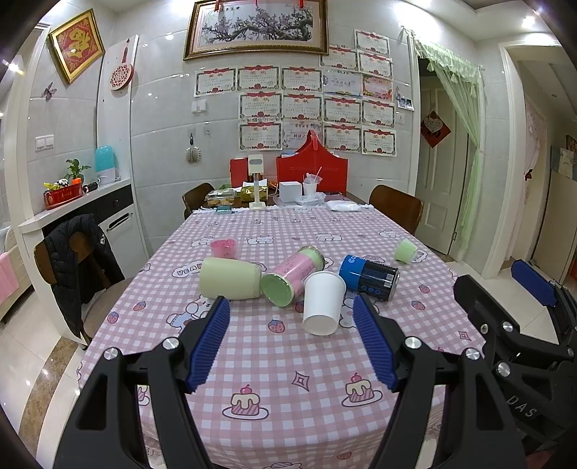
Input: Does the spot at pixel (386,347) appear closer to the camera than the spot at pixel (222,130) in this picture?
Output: yes
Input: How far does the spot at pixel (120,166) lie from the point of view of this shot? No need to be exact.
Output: 121 cm
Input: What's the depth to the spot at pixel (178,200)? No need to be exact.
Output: 141 cm
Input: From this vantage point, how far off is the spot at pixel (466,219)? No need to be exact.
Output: 174 cm
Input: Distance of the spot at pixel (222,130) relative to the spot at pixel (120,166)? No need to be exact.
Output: 83 cm
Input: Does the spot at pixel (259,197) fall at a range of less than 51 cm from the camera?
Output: no
